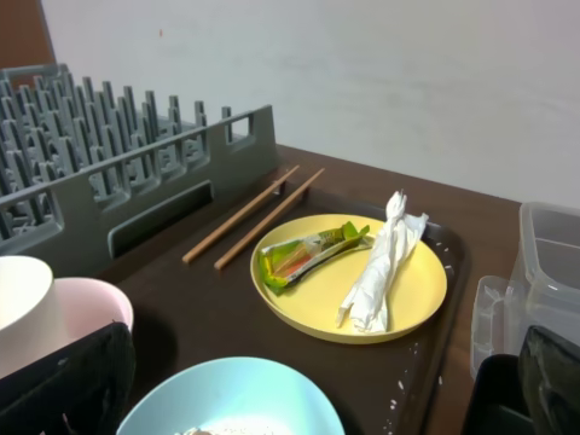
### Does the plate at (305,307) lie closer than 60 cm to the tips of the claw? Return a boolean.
True

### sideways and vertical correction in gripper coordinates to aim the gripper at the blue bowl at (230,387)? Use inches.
Left by 2.2 in, down by 4.8 in.

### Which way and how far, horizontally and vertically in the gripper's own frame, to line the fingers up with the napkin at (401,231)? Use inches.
Right by 3.2 in, down by 4.5 in.

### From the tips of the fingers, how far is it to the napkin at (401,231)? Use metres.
0.327 m.

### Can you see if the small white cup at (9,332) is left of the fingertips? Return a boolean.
True

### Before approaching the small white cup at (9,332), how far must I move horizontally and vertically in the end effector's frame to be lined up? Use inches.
Left by 6.4 in, down by 2.6 in.

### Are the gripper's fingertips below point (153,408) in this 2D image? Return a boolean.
False.

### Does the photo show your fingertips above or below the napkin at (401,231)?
Below.

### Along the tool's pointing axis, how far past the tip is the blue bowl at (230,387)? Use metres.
0.101 m.

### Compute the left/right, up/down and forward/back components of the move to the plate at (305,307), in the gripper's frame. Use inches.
Left by 0.6 in, down by 5.7 in, forward by 8.1 in.

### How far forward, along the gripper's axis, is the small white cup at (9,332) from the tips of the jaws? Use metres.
0.084 m.

